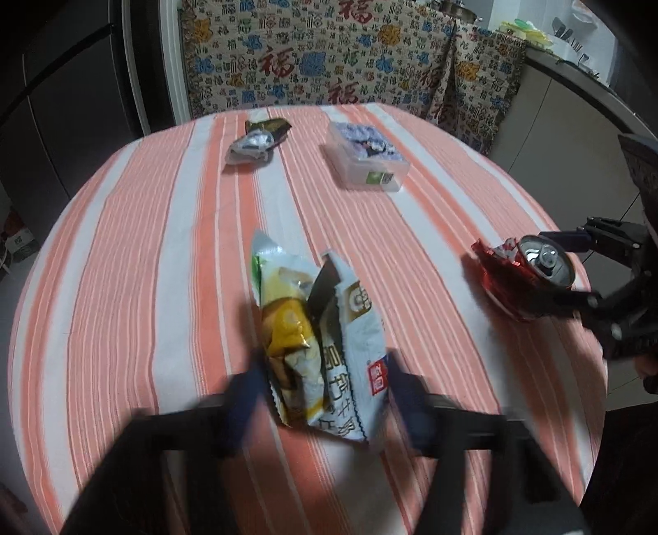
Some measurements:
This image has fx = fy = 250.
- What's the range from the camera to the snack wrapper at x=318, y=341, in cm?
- About 9.5 centimeters.
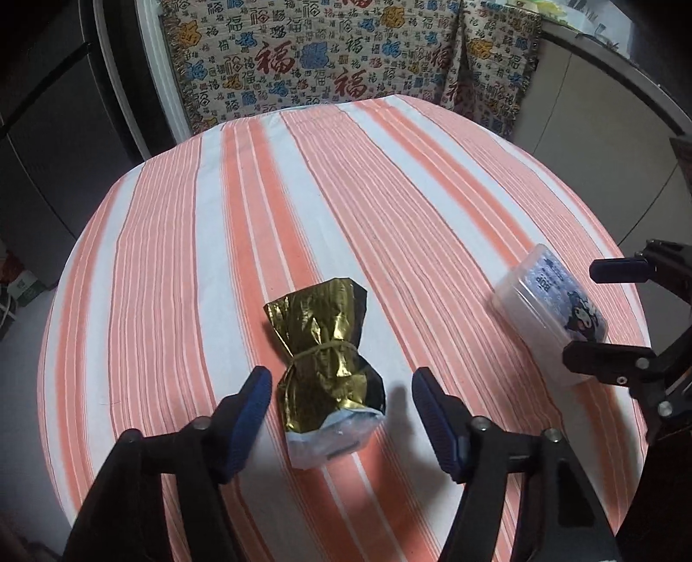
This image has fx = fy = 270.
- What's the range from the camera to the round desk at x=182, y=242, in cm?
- About 18.2 centimeters.
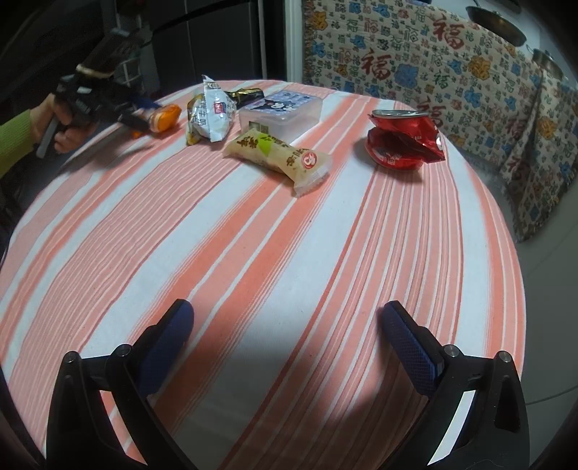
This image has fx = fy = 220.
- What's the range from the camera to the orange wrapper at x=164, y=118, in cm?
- About 20.1 centimeters.
